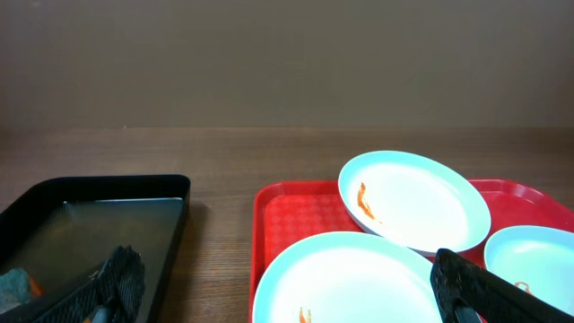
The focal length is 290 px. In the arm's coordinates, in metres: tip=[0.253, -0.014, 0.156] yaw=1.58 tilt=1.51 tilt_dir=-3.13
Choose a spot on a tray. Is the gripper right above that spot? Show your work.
Tray: at (300, 211)
Where the gripper would land: below the picture
Offset right in the picture ≈ 0.022 m
Offset up in the picture ≈ 0.231 m
Picture right, in the arm's axes = (cos(yaw), sin(yaw)) = (cos(1.58), sin(1.58)) = (-0.009, 1.000)
Picture up, in the arm's axes = (-sin(yaw), cos(yaw)) = (-1.000, -0.009)
Move = offset right × picture right + offset up × picture up = 0.022 × (-0.009, 1.000) + 0.231 × (-1.000, -0.009) = (-0.231, 0.020) m
Goal = tip + move = (0.253, -0.014) + (-0.231, 0.020) = (0.022, 0.006) m
Length of the move = √((-0.231)² + 0.020²) = 0.232 m
Lined up (within 0.02 m)? 0.232 ≥ 0.02, so no
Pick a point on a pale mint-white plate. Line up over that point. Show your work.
Pale mint-white plate: at (429, 209)
Where the gripper would land: below the picture
Offset right in the picture ≈ 0.192 m
Offset up in the picture ≈ 0.235 m
Picture right, in the arm's axes = (cos(yaw), sin(yaw)) = (cos(1.58), sin(1.58)) = (-0.009, 1.000)
Picture up, in the arm's axes = (-sin(yaw), cos(yaw)) = (-1.000, -0.009)
Move = offset right × picture right + offset up × picture up = 0.192 × (-0.009, 1.000) + 0.235 × (-1.000, -0.009) = (-0.237, 0.190) m
Goal = tip + move = (0.253, -0.014) + (-0.237, 0.190) = (0.016, 0.176) m
Length of the move = √((-0.237)² + 0.190²) = 0.304 m
Lined up to begin with (within 0.02 m)? 0.304 ≥ 0.02, so no
